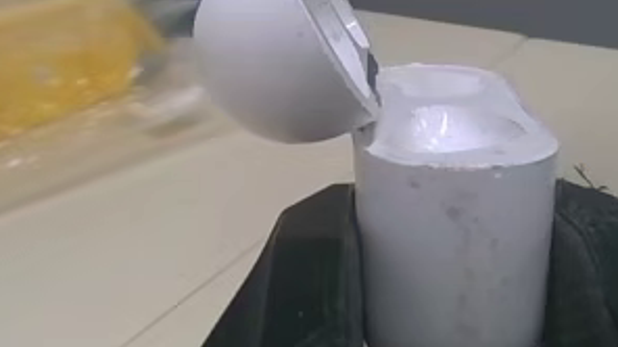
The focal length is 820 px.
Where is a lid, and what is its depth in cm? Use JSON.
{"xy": [287, 65], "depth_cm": 7.9}
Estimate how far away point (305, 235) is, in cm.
8.0
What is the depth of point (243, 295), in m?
0.073
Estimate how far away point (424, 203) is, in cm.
7.7
